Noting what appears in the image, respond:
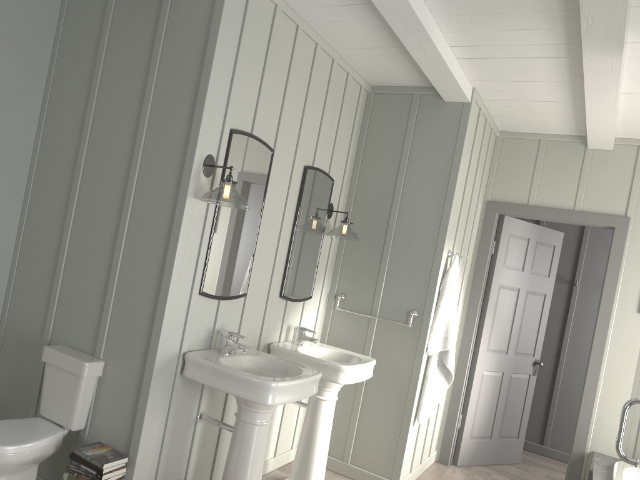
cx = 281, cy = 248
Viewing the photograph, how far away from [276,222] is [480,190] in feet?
6.45

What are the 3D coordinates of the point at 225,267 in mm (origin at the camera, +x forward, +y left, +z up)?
(2869, 291, -96)

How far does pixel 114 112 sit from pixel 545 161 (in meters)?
3.33

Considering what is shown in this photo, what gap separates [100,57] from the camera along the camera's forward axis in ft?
9.58

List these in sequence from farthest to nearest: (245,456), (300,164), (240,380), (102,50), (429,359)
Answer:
(429,359)
(300,164)
(102,50)
(245,456)
(240,380)

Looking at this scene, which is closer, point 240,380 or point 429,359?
point 240,380

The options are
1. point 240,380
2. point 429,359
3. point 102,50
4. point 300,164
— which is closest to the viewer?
point 240,380

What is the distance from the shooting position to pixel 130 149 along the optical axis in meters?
2.76

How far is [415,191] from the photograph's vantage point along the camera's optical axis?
3832mm

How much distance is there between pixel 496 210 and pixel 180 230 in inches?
117

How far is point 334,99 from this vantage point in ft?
11.9

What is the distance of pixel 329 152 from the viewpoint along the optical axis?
3.69 metres

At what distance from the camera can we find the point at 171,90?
2.66 meters

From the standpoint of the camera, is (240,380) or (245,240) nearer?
(240,380)

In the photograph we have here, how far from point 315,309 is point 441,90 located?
1691mm

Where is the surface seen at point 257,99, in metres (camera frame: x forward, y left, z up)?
(2.90, 0.13, 0.78)

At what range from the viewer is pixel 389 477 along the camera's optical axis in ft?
12.2

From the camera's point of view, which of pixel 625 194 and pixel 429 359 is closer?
pixel 429 359

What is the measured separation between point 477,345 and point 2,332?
3.51 metres

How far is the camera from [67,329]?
2.87 meters

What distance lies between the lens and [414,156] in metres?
3.86

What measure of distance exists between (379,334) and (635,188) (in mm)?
2195

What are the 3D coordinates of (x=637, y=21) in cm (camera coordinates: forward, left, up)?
(247, -159, 101)
